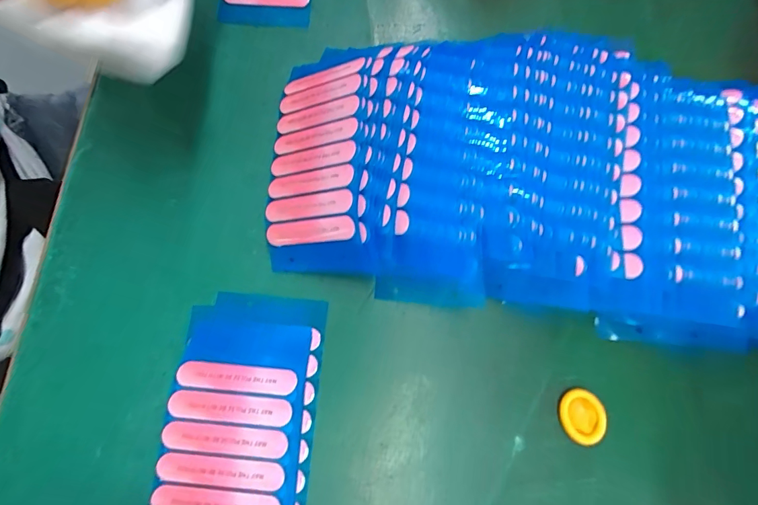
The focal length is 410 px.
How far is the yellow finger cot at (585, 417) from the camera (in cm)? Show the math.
Endpoints: (583, 388), (583, 447)
Physical size ~ 2.6 cm
Size in pixels = 447 - 388 = 59 px
Depth = focal length * physical size / size in pixels = 410 * 2.6 / 59 = 18.1 cm
